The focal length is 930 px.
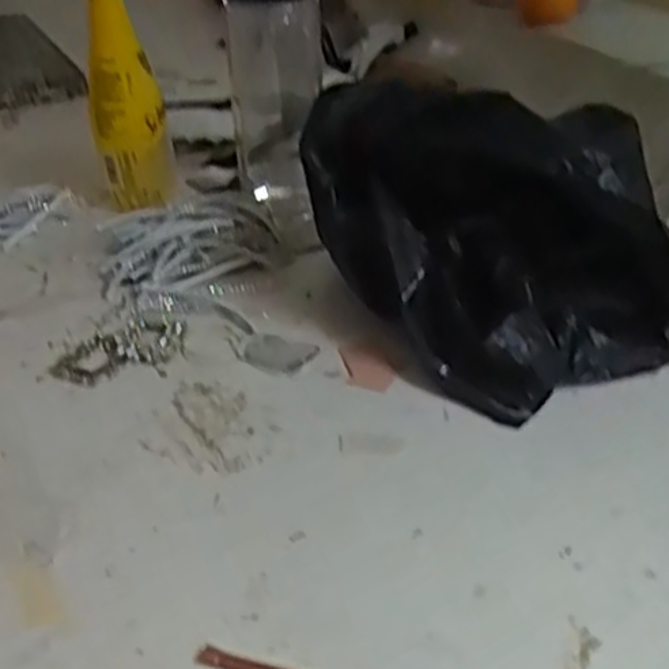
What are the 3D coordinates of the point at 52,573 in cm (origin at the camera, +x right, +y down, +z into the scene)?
(-14.5, 12.3, 46.9)

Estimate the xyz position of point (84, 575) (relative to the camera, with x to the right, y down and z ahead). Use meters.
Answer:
(-0.128, 0.124, 0.468)

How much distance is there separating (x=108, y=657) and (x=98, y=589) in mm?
43

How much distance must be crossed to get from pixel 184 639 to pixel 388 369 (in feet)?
0.80

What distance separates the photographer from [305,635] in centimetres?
43.2

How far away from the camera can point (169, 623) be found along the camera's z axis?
1.449 ft

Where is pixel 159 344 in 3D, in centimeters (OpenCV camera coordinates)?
(-12.3, 0.7, 64.8)

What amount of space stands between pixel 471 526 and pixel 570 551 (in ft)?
0.17

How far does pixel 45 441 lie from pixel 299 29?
1.344 feet

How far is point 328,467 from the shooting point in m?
0.54

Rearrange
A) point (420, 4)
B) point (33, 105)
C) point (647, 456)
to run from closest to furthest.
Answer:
point (647, 456), point (33, 105), point (420, 4)

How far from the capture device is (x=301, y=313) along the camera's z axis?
695 millimetres

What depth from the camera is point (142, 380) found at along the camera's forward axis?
2.013ft

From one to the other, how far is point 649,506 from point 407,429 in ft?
0.48

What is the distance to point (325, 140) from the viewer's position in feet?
2.09

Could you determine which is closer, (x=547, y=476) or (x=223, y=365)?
(x=547, y=476)

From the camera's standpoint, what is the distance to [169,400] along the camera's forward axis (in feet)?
1.95

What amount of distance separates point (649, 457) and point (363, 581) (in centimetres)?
19.3

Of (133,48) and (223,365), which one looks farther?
(133,48)

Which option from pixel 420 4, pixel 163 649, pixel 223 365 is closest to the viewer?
pixel 163 649

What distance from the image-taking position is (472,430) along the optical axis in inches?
22.31

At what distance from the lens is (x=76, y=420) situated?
57.9cm

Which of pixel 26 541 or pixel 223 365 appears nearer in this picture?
pixel 26 541
